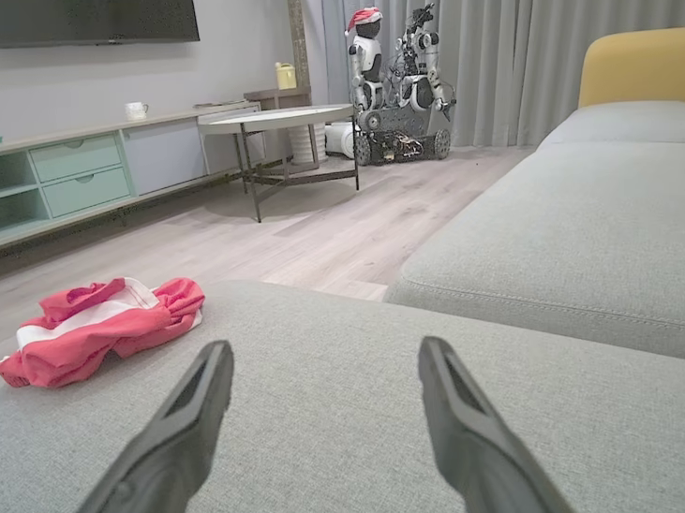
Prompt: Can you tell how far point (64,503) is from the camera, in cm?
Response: roughly 28.3 cm

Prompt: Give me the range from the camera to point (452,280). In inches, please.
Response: roughly 25.8 in

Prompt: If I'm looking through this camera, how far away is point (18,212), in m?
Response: roughly 2.106 m

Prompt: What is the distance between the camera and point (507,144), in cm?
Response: roughly 367.8 cm

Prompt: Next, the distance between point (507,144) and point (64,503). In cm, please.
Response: roughly 381.6 cm

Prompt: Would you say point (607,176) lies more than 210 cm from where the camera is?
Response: no

